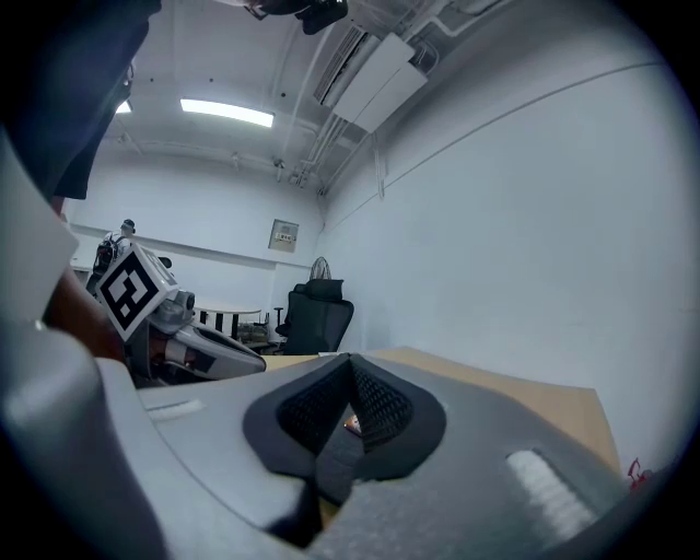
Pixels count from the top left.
Taking depth into account, what's the distance between point column 454, row 270 and point column 461, row 330, in m?
Answer:
Best guess: 0.31m.
Taking depth into account, what's the distance between point column 225, row 156 and point column 365, row 264, in m?
Answer:
Best guess: 2.85m.
Taking depth into account, what's the distance between point column 369, row 143 and point column 205, row 186, in m?
Answer:
Best guess: 2.61m.
Estimate the depth separation of point column 205, row 186 relative to point column 407, row 350. Use m.
Answer:
About 1.10m.
What distance is point column 365, row 264 from the camera at, in m?
Answer:
Approximately 1.54m.
Who's farther from the camera here, point column 454, row 270 or point column 225, row 156?
Answer:
It would be point column 225, row 156.
Say the depth of point column 461, row 330. Use m.
Answer:
Somewhere near 0.70m.
Guess how far point column 369, row 143 is from the lens. Use m.
Answer:
Roughly 1.78m from the viewpoint.
